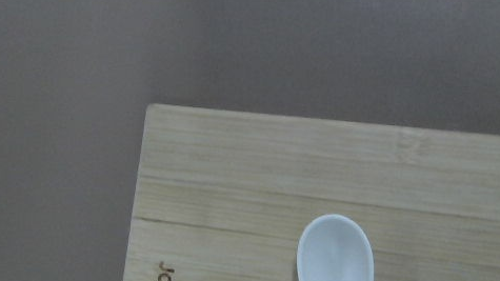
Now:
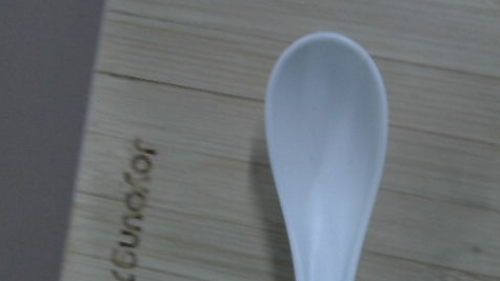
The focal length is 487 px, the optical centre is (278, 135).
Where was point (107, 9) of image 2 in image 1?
[139, 175]
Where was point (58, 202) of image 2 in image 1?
out of view
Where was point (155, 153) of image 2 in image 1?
[173, 271]
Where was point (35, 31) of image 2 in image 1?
[88, 185]
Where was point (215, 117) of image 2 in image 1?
[213, 244]
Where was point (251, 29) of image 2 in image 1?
[234, 183]
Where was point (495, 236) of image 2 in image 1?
out of view
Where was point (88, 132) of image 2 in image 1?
[128, 258]
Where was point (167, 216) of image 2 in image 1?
out of view
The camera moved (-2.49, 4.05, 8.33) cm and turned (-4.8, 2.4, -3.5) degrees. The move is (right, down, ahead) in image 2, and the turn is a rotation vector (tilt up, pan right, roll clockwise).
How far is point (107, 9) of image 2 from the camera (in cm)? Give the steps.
Match in image 1: (139, 175)
Lens distortion: small
Corrected for the turn = (139, 175) rotated by (4.8, -2.4, 3.5) degrees = (116, 125)
Shift in y = 125 − 9 = 116 px
Pixels from centre = 125 − 135 = -10 px
Depth = (focal length × move down − pixels from centre × move ahead) / shift = (487 × 4.05 − (-10) × 8.33) / 116 = (1972.35 − (-83.3)) / 116 = 2055.65 / 116 = 17.7 cm
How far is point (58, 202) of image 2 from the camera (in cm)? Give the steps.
Match in image 1: out of view, so can't triangulate
Depth ≈ 19.2 cm
